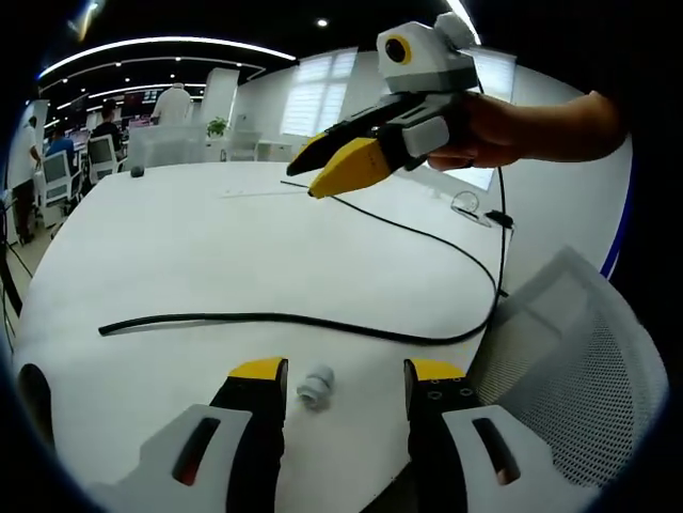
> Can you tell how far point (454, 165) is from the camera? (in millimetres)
176 mm from the camera.
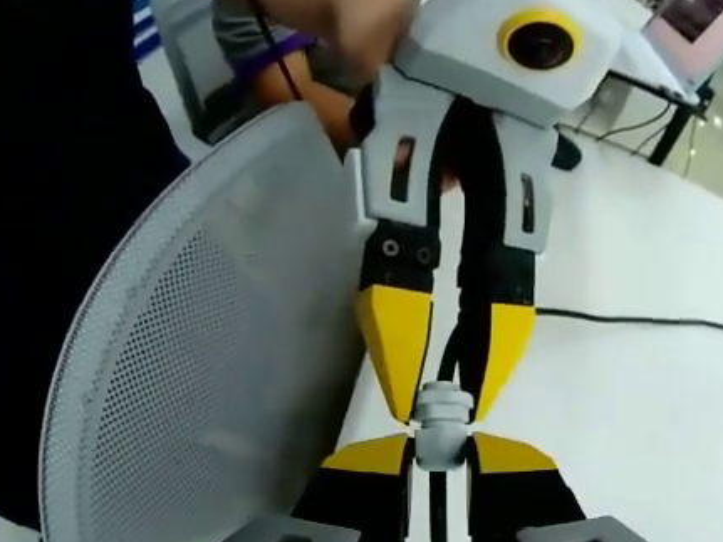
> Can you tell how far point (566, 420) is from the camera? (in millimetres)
247 mm from the camera.
